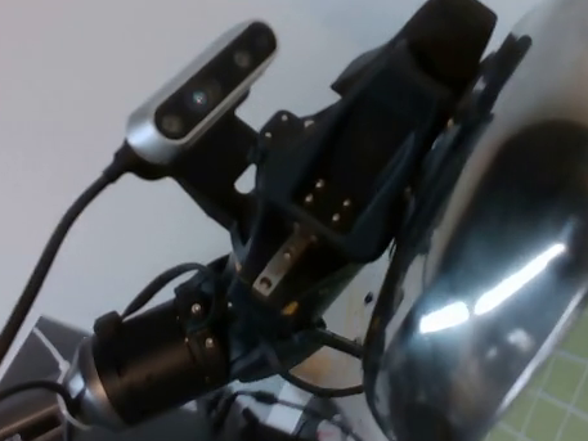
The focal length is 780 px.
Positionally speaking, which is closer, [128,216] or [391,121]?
[391,121]

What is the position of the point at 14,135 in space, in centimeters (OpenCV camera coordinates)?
(-30.5, -9.3, 88.1)

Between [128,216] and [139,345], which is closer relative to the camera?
[139,345]

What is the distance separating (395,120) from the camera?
28.8 centimetres

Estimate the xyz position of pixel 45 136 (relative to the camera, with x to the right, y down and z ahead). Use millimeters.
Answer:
(-274, -92, 885)

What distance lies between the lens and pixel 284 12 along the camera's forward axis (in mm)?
902

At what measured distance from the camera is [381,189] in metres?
0.294

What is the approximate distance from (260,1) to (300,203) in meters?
0.644

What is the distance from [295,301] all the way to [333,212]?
2.20 inches

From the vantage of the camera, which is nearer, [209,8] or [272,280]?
[272,280]

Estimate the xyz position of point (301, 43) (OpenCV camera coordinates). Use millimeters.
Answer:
(9, -206, 917)

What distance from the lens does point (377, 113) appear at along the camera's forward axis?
0.948 feet

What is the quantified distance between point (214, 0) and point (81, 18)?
14.3 centimetres

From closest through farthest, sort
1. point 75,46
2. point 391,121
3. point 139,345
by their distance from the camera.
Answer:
1. point 391,121
2. point 139,345
3. point 75,46

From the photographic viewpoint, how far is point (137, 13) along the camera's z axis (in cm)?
86.5

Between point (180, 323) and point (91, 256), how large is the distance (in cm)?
54.0

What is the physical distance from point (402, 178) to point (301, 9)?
657mm

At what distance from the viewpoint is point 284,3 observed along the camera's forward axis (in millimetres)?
900

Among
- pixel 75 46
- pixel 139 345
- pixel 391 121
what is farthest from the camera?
pixel 75 46

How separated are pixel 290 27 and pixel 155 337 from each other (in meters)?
0.572

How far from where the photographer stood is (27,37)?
0.850 meters

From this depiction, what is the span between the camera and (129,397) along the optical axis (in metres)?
0.411

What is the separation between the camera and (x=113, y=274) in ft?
3.068
